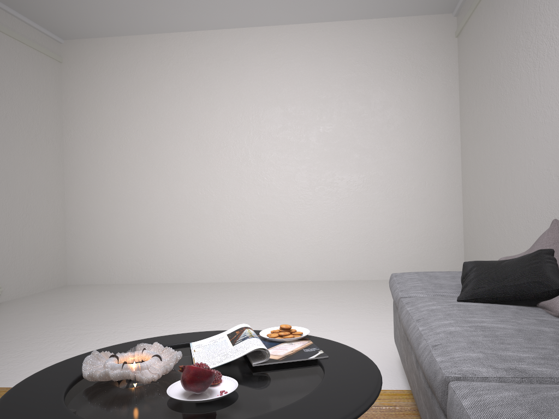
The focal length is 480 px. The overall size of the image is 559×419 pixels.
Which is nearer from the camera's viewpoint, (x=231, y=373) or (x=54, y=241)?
(x=231, y=373)

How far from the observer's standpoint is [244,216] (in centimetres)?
611

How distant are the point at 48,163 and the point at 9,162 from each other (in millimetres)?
717

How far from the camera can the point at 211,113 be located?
6155mm

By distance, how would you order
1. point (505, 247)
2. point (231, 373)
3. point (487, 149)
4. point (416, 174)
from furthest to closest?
point (416, 174) > point (487, 149) > point (505, 247) > point (231, 373)

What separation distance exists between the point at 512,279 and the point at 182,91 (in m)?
5.16

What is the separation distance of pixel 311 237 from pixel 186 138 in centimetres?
204

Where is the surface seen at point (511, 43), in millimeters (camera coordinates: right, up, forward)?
(1754, 1373, 3995)

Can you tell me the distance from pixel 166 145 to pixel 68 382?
526 cm

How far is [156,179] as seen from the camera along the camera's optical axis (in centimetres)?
623

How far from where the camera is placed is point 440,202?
5.87 meters

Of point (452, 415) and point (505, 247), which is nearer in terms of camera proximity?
point (452, 415)

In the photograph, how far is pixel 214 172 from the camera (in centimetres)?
615

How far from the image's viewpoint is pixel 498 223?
447cm

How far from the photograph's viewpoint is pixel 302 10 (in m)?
5.63

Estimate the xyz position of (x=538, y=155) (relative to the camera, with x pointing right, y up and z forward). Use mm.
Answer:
(1734, 393, 3500)

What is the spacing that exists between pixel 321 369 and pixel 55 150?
19.5ft

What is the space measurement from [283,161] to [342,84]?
1193mm

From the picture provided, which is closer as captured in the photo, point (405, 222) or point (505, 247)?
point (505, 247)

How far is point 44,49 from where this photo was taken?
5969 mm

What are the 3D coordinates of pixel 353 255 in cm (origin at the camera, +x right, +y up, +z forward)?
(68, -56, 598)

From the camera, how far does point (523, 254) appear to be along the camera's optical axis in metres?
2.38

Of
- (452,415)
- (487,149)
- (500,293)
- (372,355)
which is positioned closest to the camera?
(452,415)
